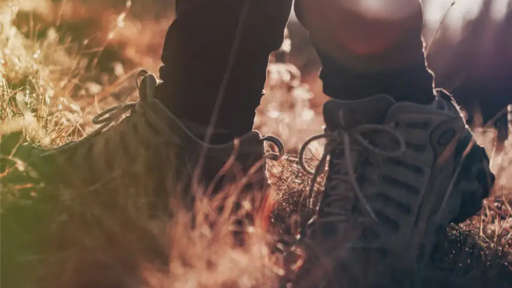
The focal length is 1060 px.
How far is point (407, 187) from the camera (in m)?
1.055
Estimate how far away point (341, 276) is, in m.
0.926
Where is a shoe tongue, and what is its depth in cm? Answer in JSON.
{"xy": [356, 112], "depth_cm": 108.9}
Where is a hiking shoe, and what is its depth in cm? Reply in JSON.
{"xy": [150, 150], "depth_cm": 105.8}
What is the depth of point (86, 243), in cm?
91.0
